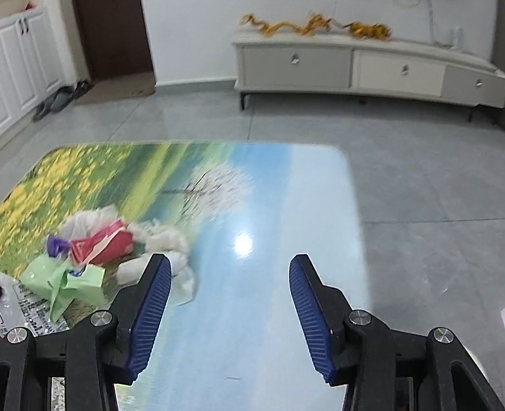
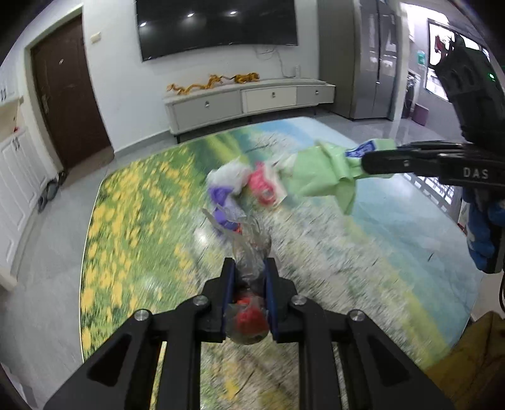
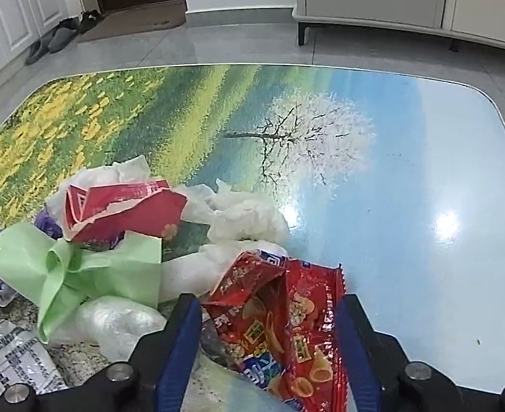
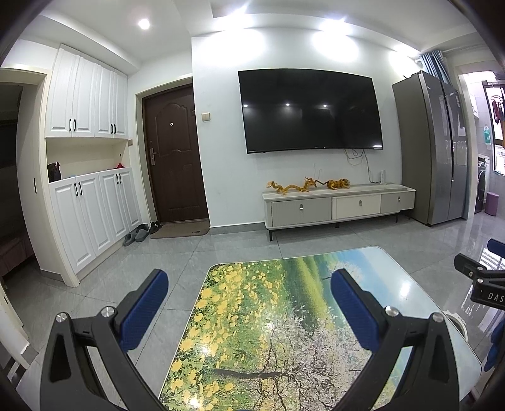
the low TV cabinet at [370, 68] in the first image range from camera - 4.6 feet
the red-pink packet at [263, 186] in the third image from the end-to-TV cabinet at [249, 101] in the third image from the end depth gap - 4.2 feet
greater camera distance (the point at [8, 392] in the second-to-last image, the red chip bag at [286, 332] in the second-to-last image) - The red chip bag at [286, 332] in the second-to-last image
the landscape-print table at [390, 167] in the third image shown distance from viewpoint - 0.8 feet
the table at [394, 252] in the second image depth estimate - 0.6 feet
